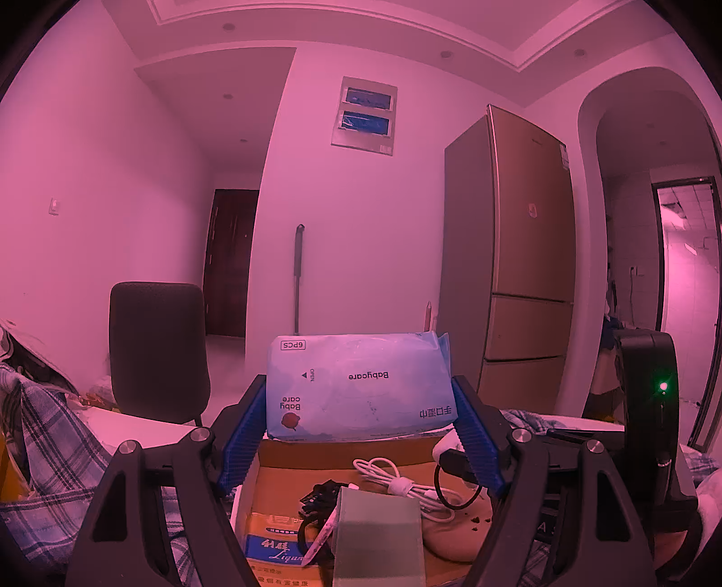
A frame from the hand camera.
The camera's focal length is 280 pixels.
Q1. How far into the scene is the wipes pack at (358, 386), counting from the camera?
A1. The wipes pack at (358, 386) sits about 10.0 cm away.

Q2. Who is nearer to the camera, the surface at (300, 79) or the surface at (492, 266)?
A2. Pretty sure it's the surface at (492, 266).

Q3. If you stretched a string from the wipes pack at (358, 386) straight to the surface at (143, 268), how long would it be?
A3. It comes to 274.4 cm.

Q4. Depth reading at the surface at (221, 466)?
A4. That's 6.2 cm.

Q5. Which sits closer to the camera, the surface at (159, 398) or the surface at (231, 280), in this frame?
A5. Going with the surface at (159, 398).

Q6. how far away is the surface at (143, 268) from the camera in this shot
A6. Roughly 195.9 cm from the viewpoint.

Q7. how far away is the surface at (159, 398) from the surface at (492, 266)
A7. I'd say 129.8 cm.

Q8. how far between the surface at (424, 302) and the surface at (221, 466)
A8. Around 140.0 cm, point to point.

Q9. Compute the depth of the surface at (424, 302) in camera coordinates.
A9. Its depth is about 141.1 cm.

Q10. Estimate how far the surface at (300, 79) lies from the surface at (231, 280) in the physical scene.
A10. Somewhere around 299.0 cm.

